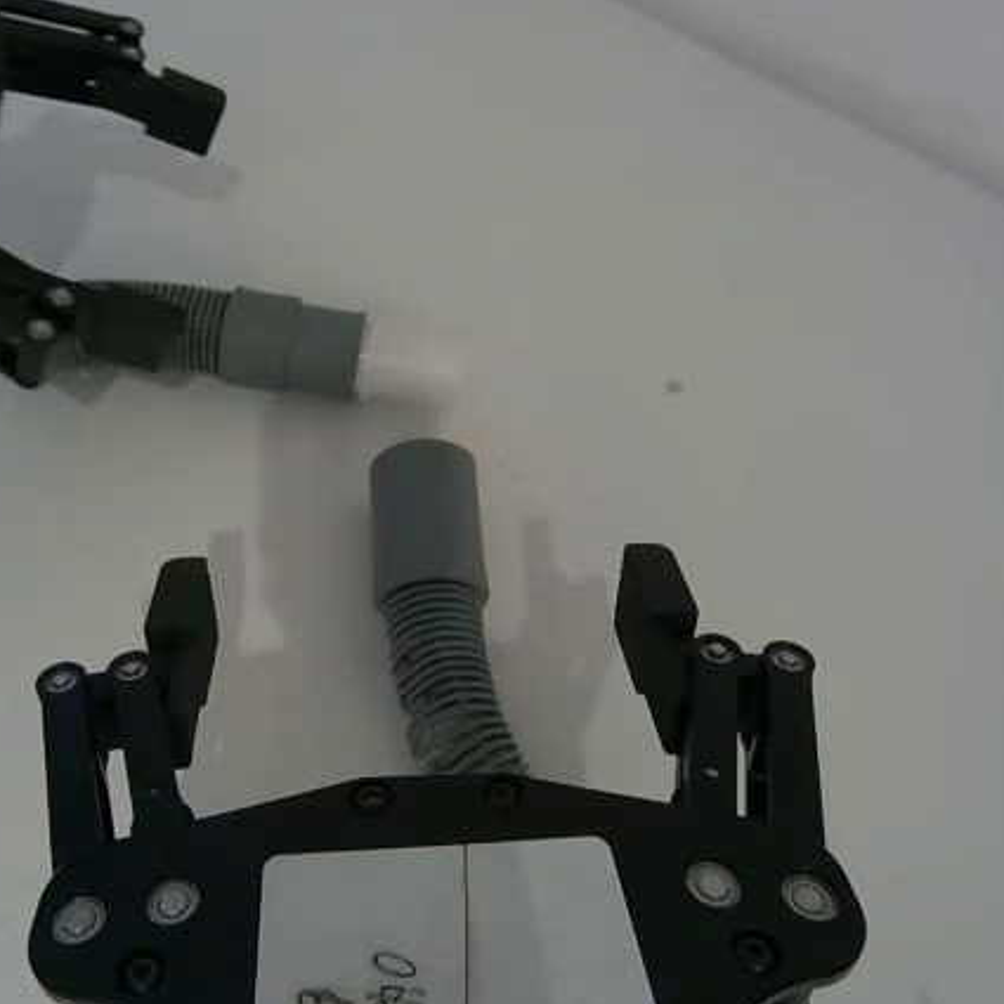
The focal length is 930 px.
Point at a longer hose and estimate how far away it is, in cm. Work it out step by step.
Location: (442, 676)
Edges: (383, 620), (486, 603)
Size in the image = √((486 − 383)² + (620 − 603)²) = 104 px
Physical size ≈ 2.2 cm
Distance = focal length × physical size ÷ size in the image = 930 × 2.2 ÷ 104 = 19.7 cm
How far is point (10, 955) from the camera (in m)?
0.18
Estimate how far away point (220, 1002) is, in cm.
9.1
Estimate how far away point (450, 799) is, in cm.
11.4
